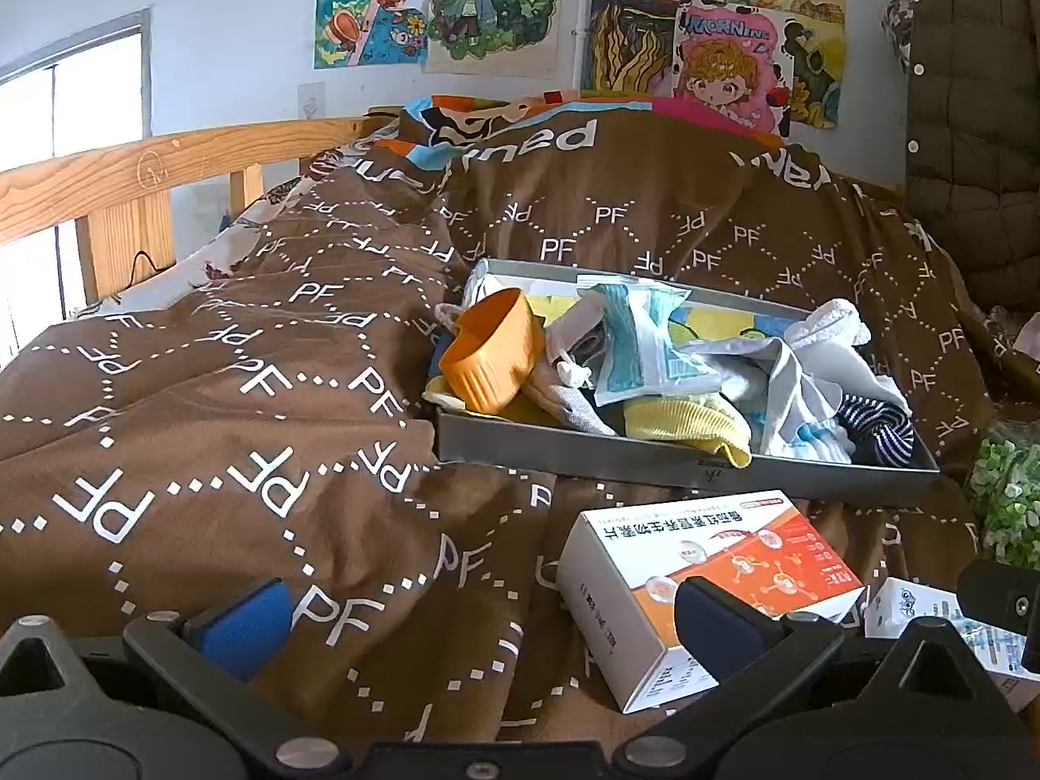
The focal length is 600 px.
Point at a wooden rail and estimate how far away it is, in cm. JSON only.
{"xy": [0, 210], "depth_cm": 28.9}
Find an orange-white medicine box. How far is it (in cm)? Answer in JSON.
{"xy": [744, 556], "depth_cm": 23.8}
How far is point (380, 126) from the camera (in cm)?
96.7
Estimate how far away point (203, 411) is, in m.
0.23
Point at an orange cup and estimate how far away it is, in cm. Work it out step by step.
Position in the image: (492, 350)
Edges: (457, 326), (530, 373)
Span in the image = sqrt((530 - 457)^2 + (373 - 326)^2) = 87 px
Real span ≈ 5.2 cm
Depth = focal length * real span / span in the image = 600 * 5.2 / 87 = 35.9 cm
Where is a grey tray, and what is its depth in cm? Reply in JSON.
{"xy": [635, 457], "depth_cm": 33.4}
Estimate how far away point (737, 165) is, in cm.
63.1
